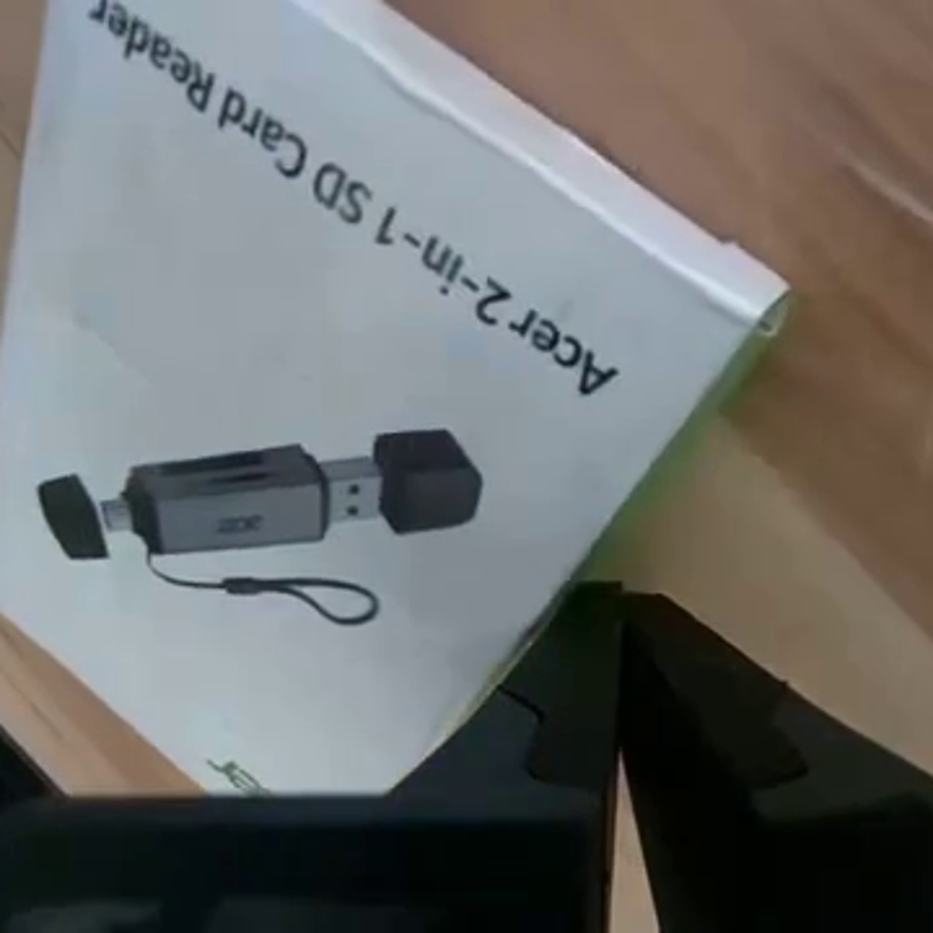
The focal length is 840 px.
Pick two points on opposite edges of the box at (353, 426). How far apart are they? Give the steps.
Actual size ≈ 8.8 cm
Edges: (26, 172), (560, 587)
Apparent size = √((560 − 26)² + (587 − 172)²) = 676 px
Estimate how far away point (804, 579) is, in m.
0.10
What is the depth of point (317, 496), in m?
0.11
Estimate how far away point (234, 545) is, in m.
0.12
